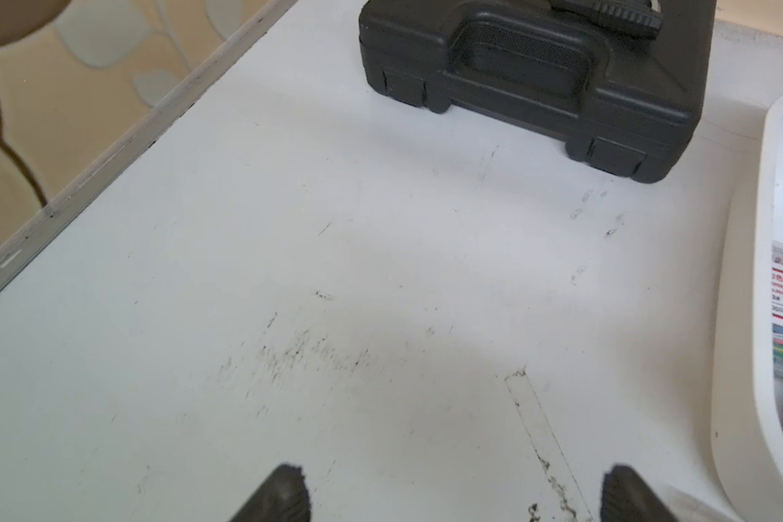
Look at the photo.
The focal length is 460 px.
Operator: Which way and how far, on each of its three axes, should the hand travel to reach the black hard case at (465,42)?
a) 0 inches right, 2 inches up, 11 inches forward b) 0 inches right, 2 inches down, 11 inches forward
Robot: a
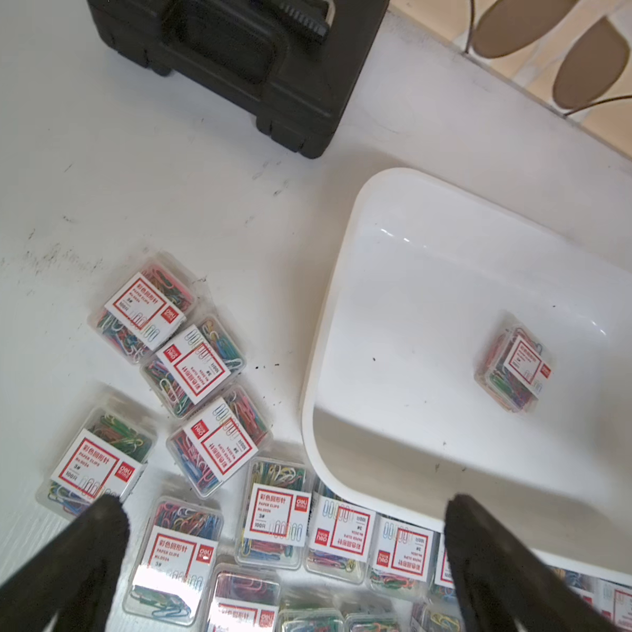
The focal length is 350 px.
Operator: Which way and how far, on each of its three axes, should the hand travel to reach the black case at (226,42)?
a) 2 inches left, 6 inches up, 13 inches forward b) 2 inches left, 6 inches down, 13 inches forward c) 2 inches right, 6 inches down, 13 inches forward d) 2 inches right, 6 inches up, 13 inches forward
Robot: a
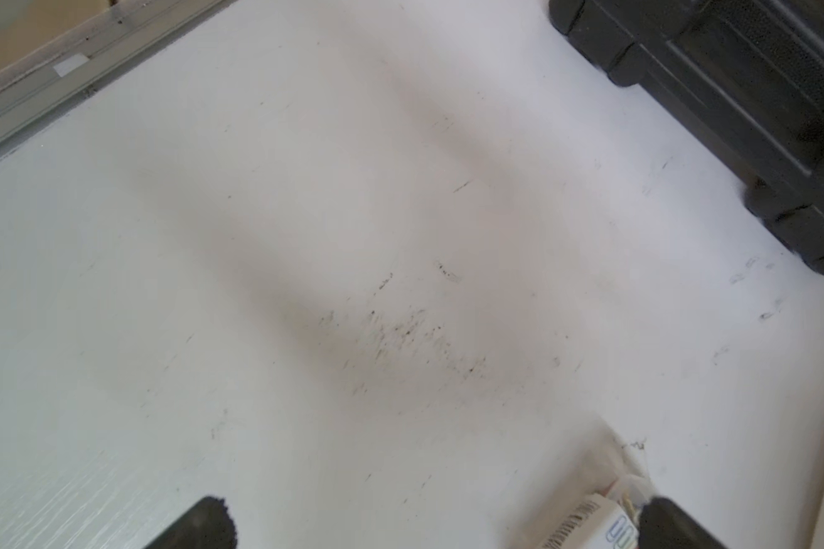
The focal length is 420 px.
Operator: Which way and how far, on each of its three axes, should the hand travel to reach the black case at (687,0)?
a) 5 inches left, 4 inches down, 7 inches forward b) 5 inches right, 4 inches down, 7 inches forward c) 5 inches left, 4 inches up, 7 inches forward d) 5 inches right, 4 inches up, 7 inches forward
Robot: d
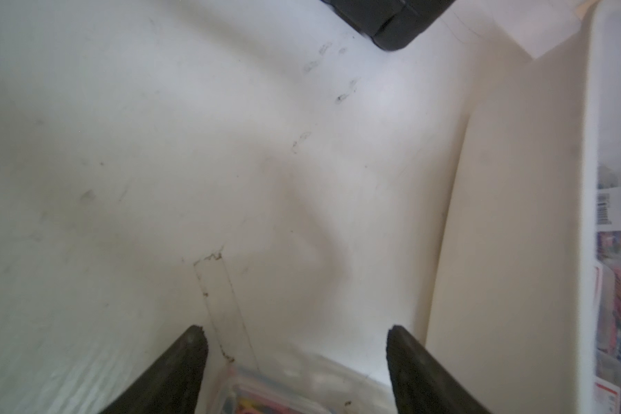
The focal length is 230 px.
Operator: Which way and how far, on each of its three axes, should the hand travel to reach the white storage box at (511,326)?
a) 3 inches right, 0 inches up, 0 inches back b) 3 inches left, 0 inches up, 0 inches back
Robot: a
